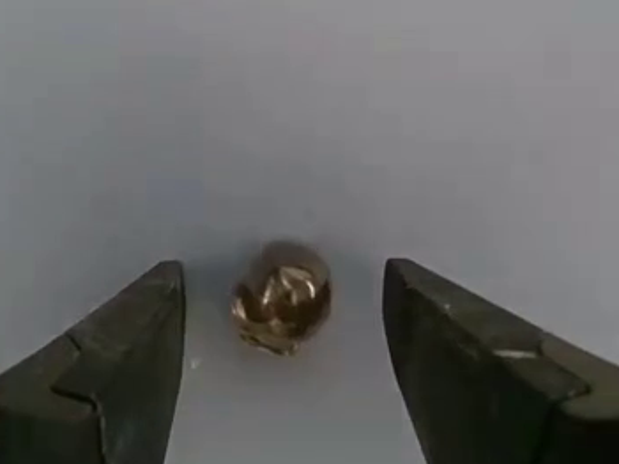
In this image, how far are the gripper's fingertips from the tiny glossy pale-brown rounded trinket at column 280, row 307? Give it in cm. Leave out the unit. 0.8
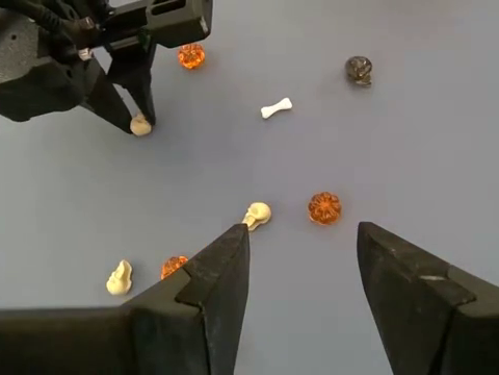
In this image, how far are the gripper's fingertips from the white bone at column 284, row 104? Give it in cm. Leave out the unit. 18.0
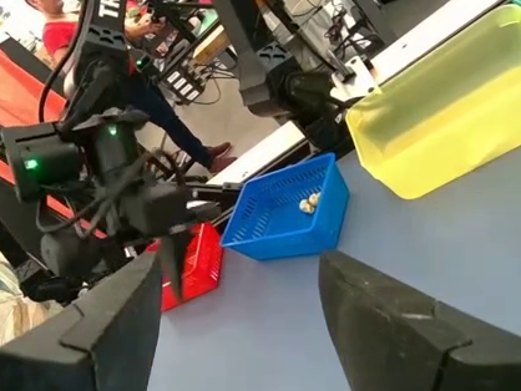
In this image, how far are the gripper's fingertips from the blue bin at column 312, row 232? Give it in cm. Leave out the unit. 33.7
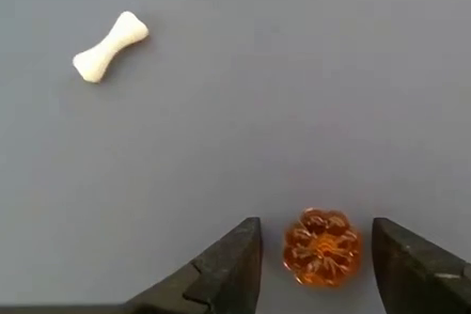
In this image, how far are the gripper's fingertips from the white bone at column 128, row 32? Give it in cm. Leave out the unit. 8.6
